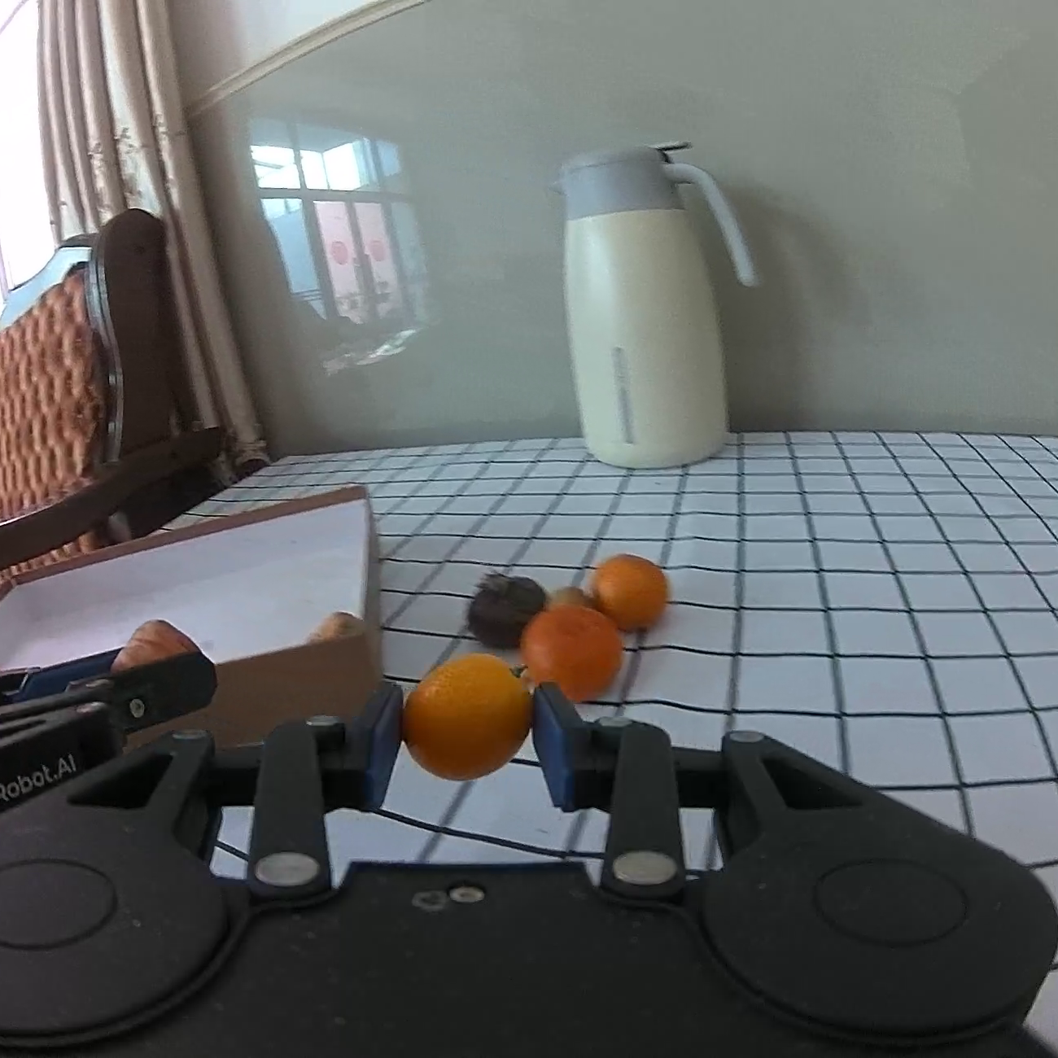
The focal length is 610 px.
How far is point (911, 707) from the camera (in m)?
0.193
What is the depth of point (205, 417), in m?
0.782
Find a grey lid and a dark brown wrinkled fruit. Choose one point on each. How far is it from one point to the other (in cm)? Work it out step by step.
Grey lid: at (602, 181), depth ≈ 40.9 cm
Dark brown wrinkled fruit: at (503, 604), depth ≈ 29.5 cm
Difference in the image plane ≈ 33.4 cm
Depth difference = 40.9 - 29.5 = 11.4 cm
Total distance = √(difference in the image plane² + depth difference²) = √(33.4² + 11.4²) = 35.3 cm
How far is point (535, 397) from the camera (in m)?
0.650
